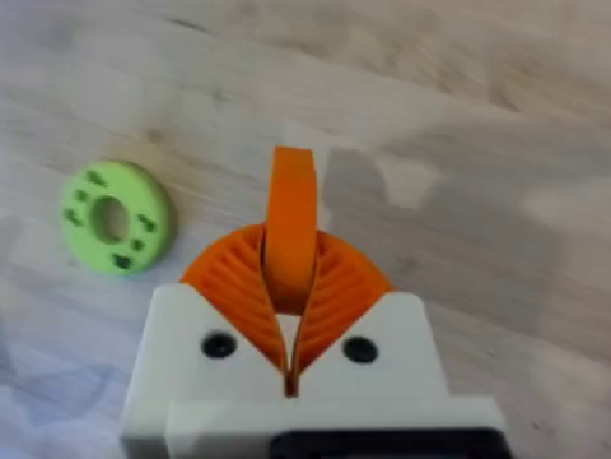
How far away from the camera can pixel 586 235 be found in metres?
0.322

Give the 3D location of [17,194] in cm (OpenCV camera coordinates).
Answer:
(-24.9, -3.0, 38.6)

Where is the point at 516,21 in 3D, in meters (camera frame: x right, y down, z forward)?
(0.136, -0.136, 0.310)

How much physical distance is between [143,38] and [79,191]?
0.129 meters

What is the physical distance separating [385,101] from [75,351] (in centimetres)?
33.1

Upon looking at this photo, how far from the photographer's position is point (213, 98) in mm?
348

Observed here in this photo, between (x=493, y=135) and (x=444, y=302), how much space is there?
4.76 inches

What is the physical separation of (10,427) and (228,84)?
1.220ft

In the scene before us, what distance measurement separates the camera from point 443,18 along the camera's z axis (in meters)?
0.316

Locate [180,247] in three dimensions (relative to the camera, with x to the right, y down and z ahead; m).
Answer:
(-0.101, 0.015, 0.369)

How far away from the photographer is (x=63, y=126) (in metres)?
0.370

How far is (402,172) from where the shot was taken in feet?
1.099

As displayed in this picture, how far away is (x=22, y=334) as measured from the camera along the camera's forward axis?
404mm

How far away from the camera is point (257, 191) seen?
0.352 meters

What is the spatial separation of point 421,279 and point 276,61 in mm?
190

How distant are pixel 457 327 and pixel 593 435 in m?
0.115

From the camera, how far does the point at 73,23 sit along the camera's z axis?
35.3 centimetres

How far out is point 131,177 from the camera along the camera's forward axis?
348 mm
